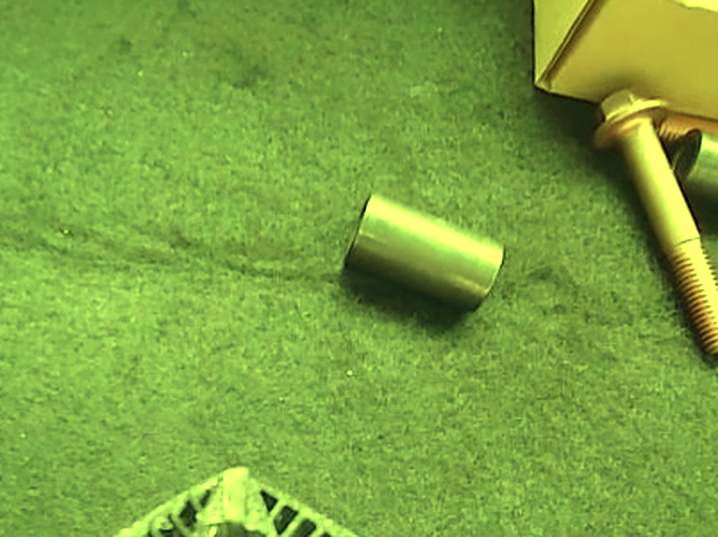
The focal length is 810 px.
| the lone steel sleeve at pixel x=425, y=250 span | 0.03 meters |
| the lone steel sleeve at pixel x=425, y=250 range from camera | 0.18 meters |
